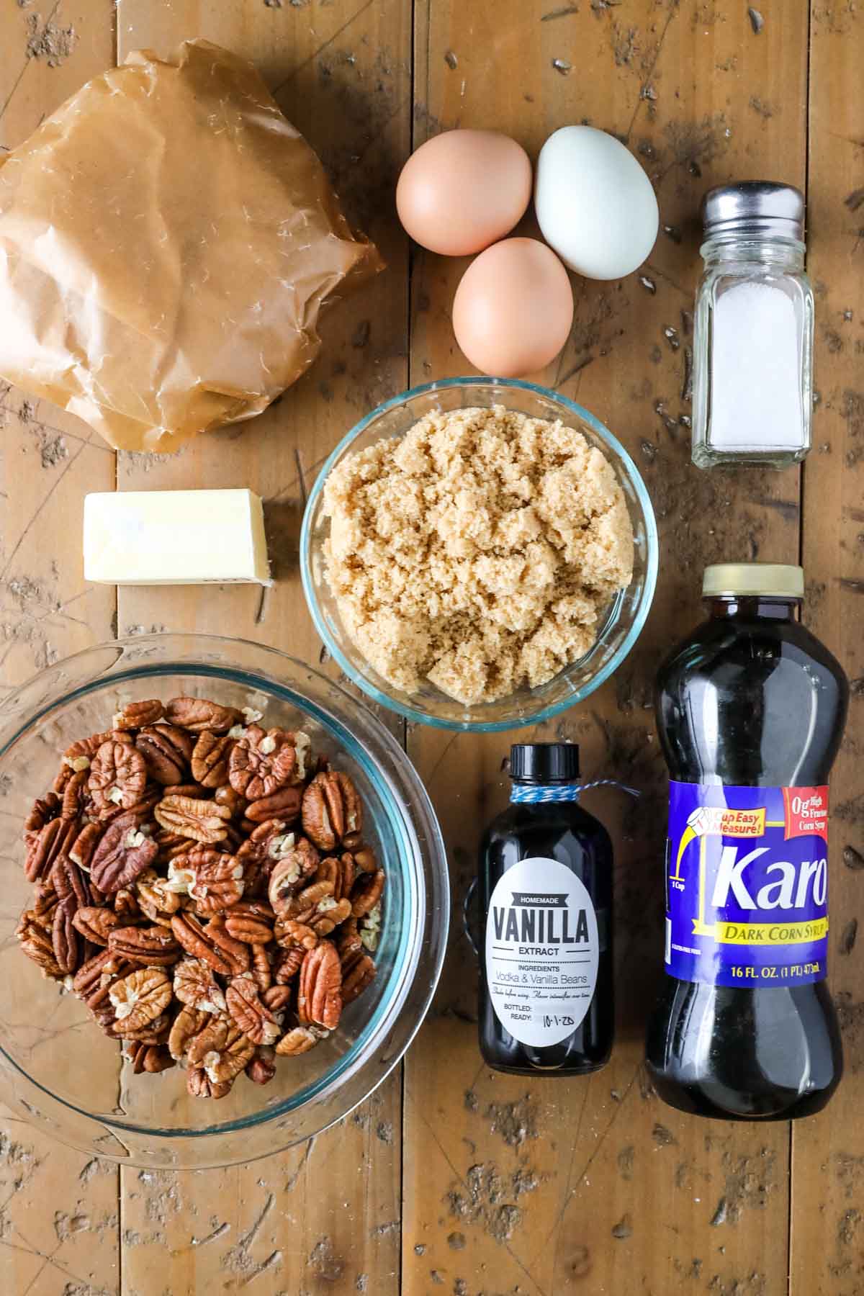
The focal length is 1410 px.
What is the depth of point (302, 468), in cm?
61.0
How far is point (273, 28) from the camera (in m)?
0.606
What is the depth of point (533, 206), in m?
0.597
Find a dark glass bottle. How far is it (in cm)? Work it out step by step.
Position in the image: (757, 863)
Endpoints: (745, 1116), (753, 564)
Apparent span = √((753 − 745)² + (1116 − 564)²) = 552 px
Physical span ≈ 21.9 cm
Depth = focal length × physical span / apparent span = 1410 × 21.9 / 552 = 55.9 cm
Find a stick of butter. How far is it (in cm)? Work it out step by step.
Position in the image: (175, 537)
Endpoints: (84, 537), (266, 539)
Apparent span = √((266 − 84)² + (539 − 537)²) = 182 px
Physical span ≈ 7.6 cm
Depth = focal length × physical span / apparent span = 1410 × 7.6 / 182 = 58.9 cm
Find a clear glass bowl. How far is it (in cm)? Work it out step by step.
Position in the image: (617, 612)
Endpoints: (446, 379), (523, 723)
Apparent span = √((523 − 446)² + (723 − 379)²) = 353 px
Physical span ≈ 14.6 cm
Depth = focal length × physical span / apparent span = 1410 × 14.6 / 353 = 58.3 cm
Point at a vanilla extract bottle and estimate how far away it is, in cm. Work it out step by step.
Position in the image: (546, 924)
Endpoints: (546, 743), (546, 1072)
Apparent span = 1072 − 743 = 329 px
Physical span ≈ 13.1 cm
Depth = focal length × physical span / apparent span = 1410 × 13.1 / 329 = 56.1 cm
